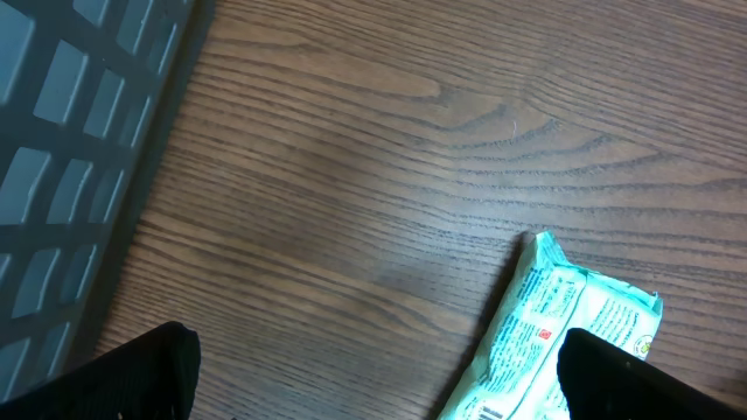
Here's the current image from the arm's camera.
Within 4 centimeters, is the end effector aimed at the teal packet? No
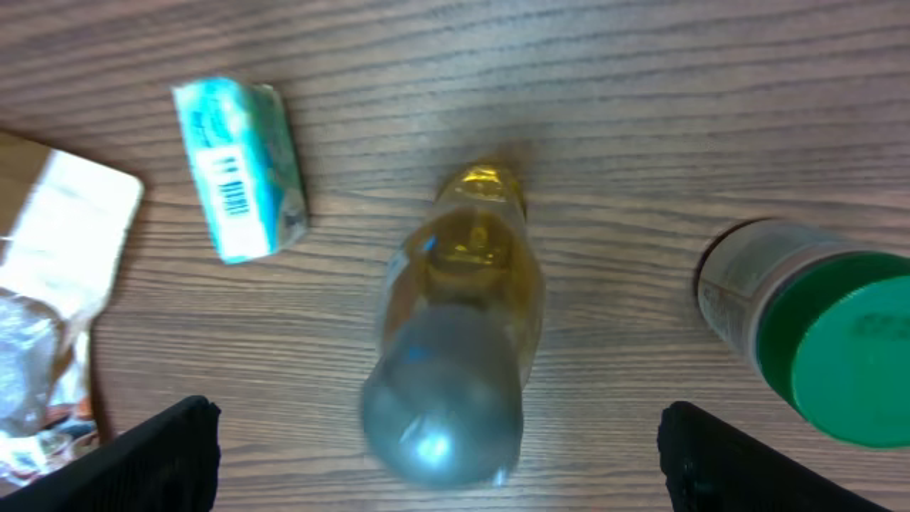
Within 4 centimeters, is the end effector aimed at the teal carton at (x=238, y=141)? No
